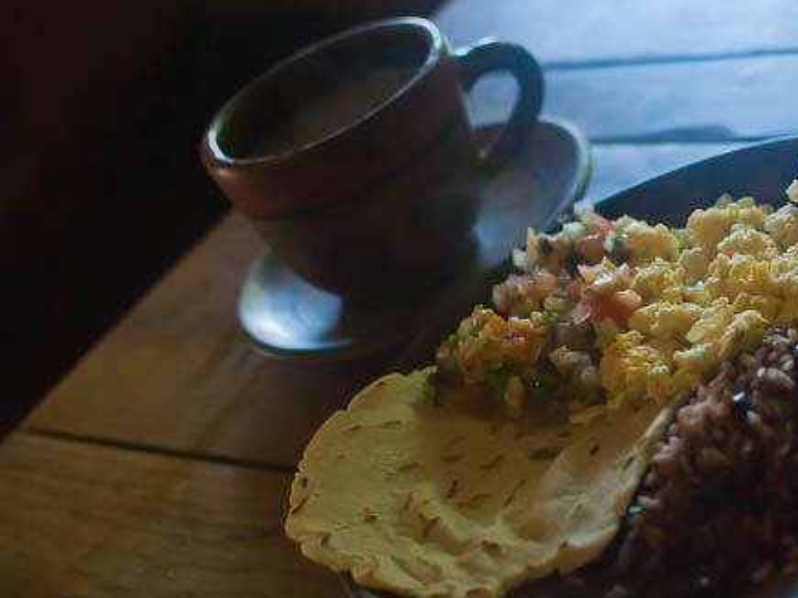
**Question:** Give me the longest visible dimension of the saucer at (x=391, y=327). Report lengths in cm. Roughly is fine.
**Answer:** I'd put the saucer at (x=391, y=327) at 17 centimeters.

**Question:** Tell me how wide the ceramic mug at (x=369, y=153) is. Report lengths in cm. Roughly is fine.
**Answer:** Probably around 11 centimeters.

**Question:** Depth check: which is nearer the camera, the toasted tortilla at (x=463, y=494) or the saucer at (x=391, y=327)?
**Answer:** That's the toasted tortilla.

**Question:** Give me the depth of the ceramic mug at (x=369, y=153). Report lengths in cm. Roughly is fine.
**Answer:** Around 46 centimeters.

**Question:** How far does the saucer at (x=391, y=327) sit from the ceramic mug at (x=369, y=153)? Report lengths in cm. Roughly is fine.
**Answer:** I'd say 7 centimeters.

